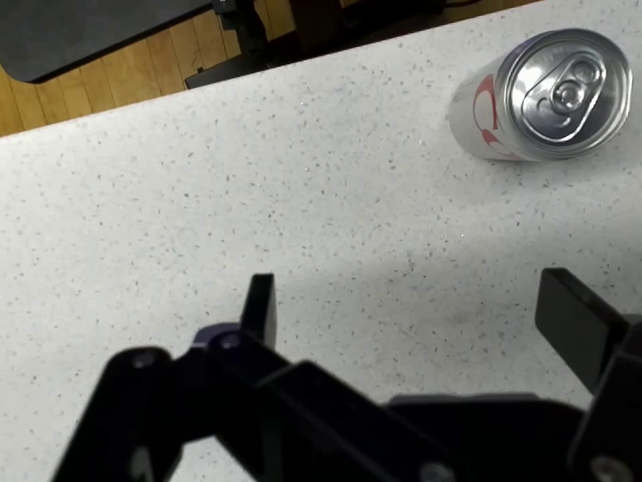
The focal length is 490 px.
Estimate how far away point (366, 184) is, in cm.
32.1
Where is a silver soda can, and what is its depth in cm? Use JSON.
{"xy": [541, 104], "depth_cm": 21.2}
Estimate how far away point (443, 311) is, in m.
0.333
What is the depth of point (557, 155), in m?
0.217
